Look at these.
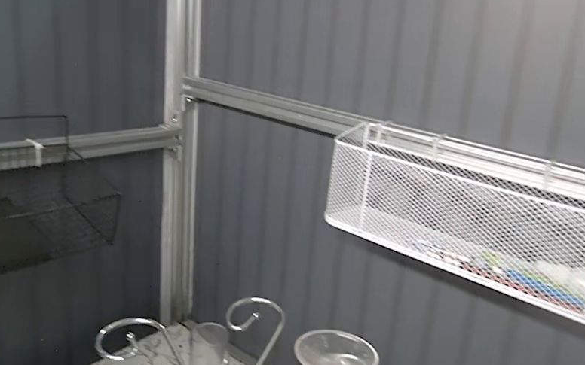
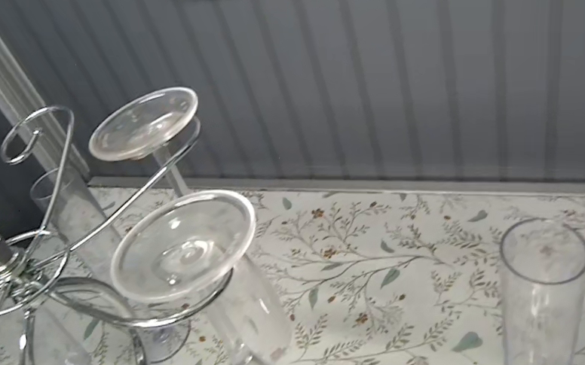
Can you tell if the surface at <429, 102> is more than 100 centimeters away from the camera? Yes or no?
no

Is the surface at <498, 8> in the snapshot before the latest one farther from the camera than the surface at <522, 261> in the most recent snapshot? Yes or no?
yes

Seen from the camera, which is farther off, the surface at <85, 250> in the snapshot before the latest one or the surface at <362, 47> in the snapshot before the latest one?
surface at <85, 250> in the snapshot before the latest one

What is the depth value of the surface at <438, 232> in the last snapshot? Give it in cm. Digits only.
62.6

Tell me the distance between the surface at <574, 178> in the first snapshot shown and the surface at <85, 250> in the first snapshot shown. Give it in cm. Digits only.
79.1

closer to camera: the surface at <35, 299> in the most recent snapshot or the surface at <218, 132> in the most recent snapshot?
surface at <35, 299> in the most recent snapshot

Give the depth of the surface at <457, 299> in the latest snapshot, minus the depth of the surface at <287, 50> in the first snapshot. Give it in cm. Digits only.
-28.5

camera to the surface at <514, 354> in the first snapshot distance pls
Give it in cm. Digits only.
67.3

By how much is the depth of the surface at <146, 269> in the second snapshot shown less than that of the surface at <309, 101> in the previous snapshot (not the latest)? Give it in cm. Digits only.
58.9

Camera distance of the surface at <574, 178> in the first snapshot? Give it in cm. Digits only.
57.2

